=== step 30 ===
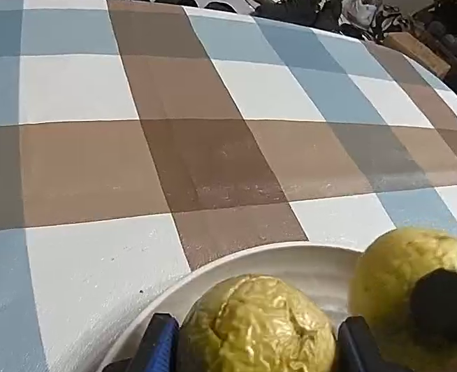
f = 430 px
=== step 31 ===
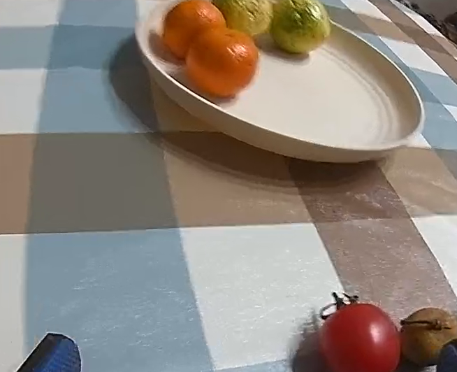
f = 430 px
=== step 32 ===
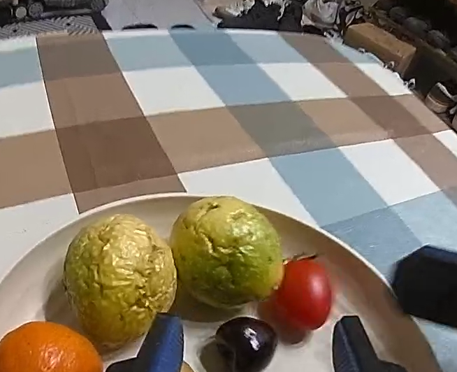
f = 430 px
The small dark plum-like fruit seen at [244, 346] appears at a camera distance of 178 millimetres.
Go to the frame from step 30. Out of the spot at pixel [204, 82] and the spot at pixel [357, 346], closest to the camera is the spot at pixel [357, 346].
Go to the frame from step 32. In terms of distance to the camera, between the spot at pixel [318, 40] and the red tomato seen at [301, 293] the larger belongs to the spot at pixel [318, 40].
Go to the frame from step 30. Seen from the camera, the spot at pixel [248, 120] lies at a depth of 274 millimetres.
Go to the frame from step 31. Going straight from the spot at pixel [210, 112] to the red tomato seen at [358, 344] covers 141 millimetres.
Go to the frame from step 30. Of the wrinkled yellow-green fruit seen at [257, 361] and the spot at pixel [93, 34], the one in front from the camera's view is the wrinkled yellow-green fruit seen at [257, 361].
